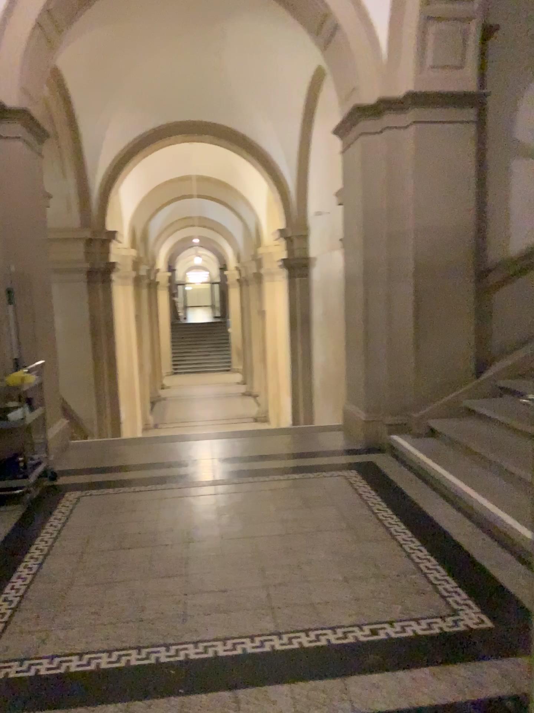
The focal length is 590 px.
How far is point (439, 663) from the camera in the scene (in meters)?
2.29

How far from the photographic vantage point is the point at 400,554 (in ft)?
10.5

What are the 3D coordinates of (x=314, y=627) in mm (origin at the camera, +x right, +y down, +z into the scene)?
(200, 1180, 2545)

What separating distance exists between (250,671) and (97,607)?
35.4 inches

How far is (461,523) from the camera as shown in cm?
361

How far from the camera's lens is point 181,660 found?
2348 millimetres

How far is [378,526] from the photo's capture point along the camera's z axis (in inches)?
142

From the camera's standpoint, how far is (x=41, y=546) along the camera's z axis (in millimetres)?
3469

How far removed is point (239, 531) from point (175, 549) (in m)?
0.41

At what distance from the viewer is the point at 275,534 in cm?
352

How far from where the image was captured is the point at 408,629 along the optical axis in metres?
2.50

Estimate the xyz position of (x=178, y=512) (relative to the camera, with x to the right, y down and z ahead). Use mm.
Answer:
(-604, 1058, 3930)

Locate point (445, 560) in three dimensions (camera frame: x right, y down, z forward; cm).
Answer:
(95, 110, 313)

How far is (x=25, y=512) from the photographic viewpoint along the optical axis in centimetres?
400

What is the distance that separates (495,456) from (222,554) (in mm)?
2073
